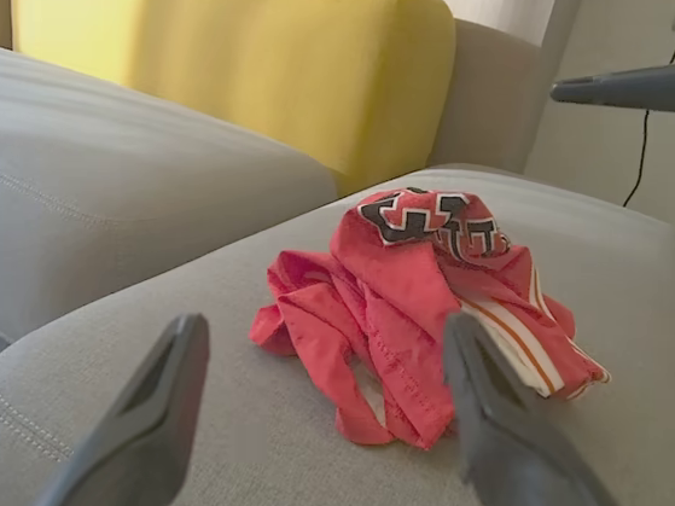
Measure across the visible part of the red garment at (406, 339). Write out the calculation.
True size ≈ 17.9 cm
Edge pixels: (325, 393), (532, 259)
Apparent size = √((532 − 325)² + (393 − 259)²) = 247 px
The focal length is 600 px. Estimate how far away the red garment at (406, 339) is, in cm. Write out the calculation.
Distance from the camera = focal length × true size ÷ apparent size = 600 × 17.9 ÷ 247 = 43.5 cm
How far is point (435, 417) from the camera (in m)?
0.372
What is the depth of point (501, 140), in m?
1.280
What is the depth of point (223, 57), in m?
1.214
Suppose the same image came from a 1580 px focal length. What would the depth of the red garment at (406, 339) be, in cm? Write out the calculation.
Distance from the camera = focal length × true size ÷ apparent size = 1580 × 17.9 ÷ 247 = 114.5 cm
